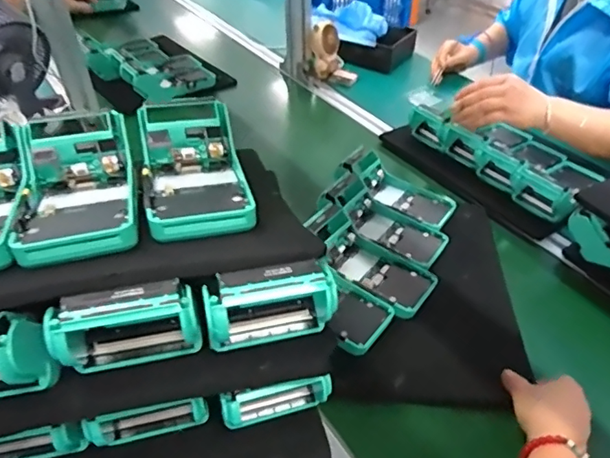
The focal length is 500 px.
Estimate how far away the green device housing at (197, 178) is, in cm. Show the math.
Edge pixels: (197, 99), (197, 239)
Physical size ≈ 11.1 cm
Size in pixels = 239 - 99 = 140 px
Distance = focal length · physical size / size in pixels = 500 · 11.1 / 140 = 39.6 cm
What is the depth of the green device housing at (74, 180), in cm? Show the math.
Edge pixels: (71, 112), (71, 262)
Physical size ≈ 11.1 cm
Size in pixels = 262 - 112 = 150 px
Distance = focal length · physical size / size in pixels = 500 · 11.1 / 150 = 37.0 cm
